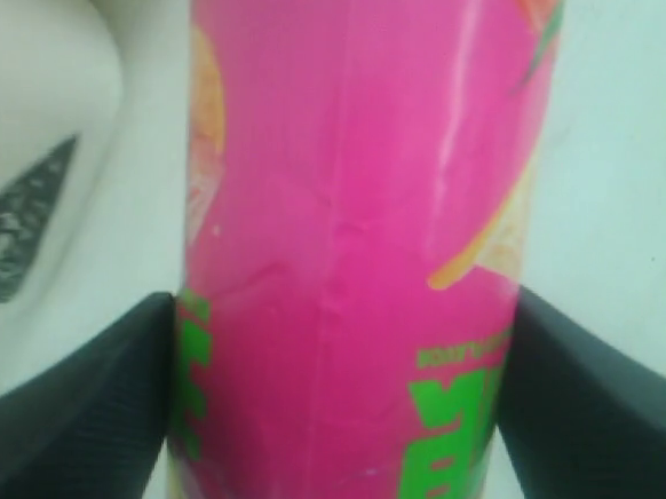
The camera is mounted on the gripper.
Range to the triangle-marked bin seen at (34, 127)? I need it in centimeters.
17.9 centimeters

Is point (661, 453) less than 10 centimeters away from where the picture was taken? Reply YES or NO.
YES

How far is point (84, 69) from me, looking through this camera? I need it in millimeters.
202 millimeters

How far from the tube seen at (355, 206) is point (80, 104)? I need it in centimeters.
16.0 centimeters

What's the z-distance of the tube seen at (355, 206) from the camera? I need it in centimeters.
8.4 centimeters

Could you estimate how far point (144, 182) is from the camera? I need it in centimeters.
24.6 centimeters

